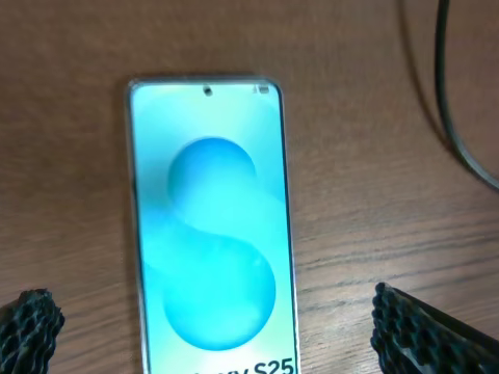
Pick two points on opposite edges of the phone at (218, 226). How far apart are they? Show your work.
Actual span ≈ 6.9 cm
Edges: (136, 232), (289, 222)
Apparent span = sqrt((289 - 136)^2 + (232 - 222)^2) = 153 px
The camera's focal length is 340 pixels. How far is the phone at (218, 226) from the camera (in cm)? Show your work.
Depth = focal length * actual span / apparent span = 340 * 6.9 / 153 = 15.3 cm
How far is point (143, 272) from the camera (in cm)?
14.6
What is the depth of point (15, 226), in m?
0.141
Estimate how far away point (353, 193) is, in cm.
17.5
